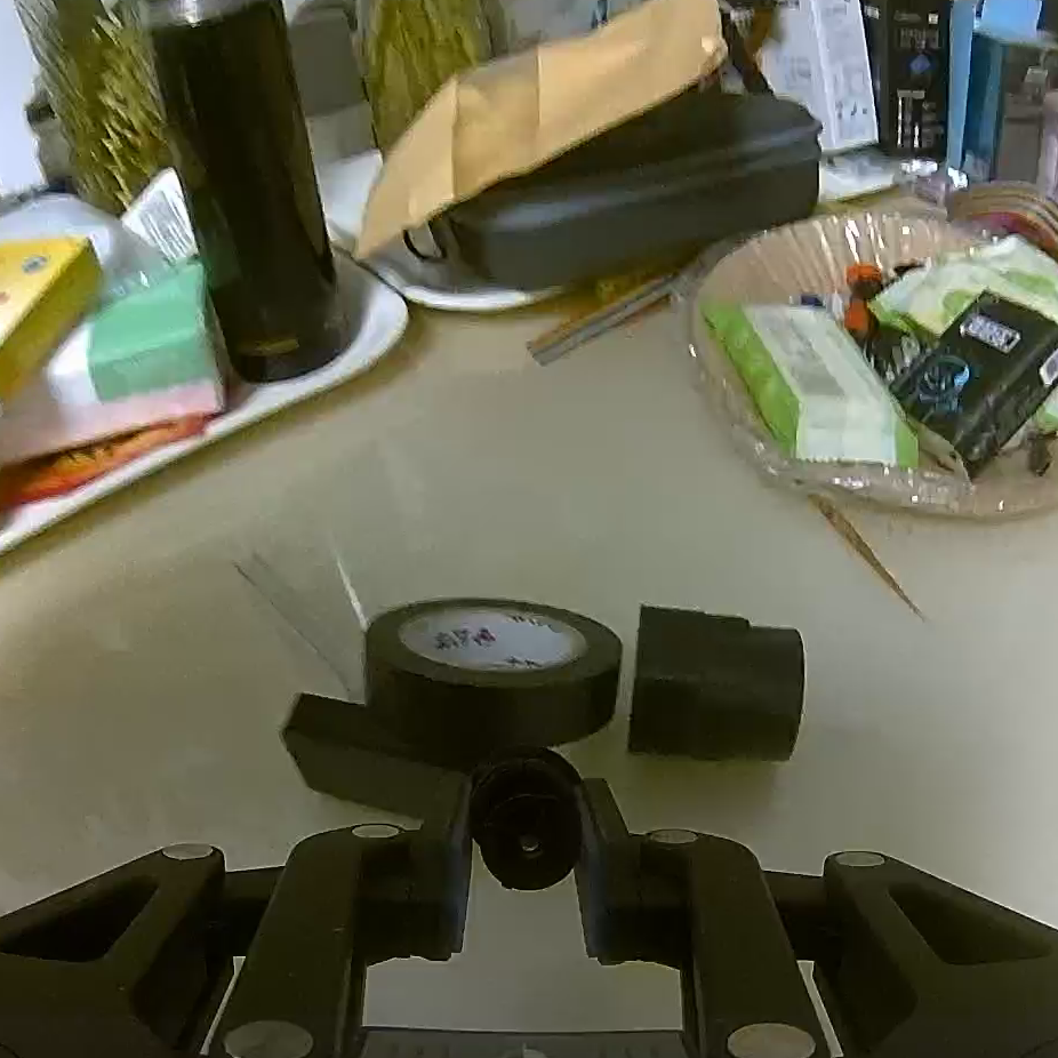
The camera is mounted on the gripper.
With x increasing to the right across the image, is the x-coordinate of the black tape roll greater than that of the black stepped cylinder near (715, 686)?
A. no
B. yes

A

Scanning the image like a line of English text, which would you come to first, the black stepped cylinder near (715, 686) or the black tape roll?
A. the black stepped cylinder
B. the black tape roll

B

In pixel coordinates where y counts downward from the top row, which of the black stepped cylinder near (715, 686) or the black thermos has the larger y value?
A. the black thermos
B. the black stepped cylinder

B

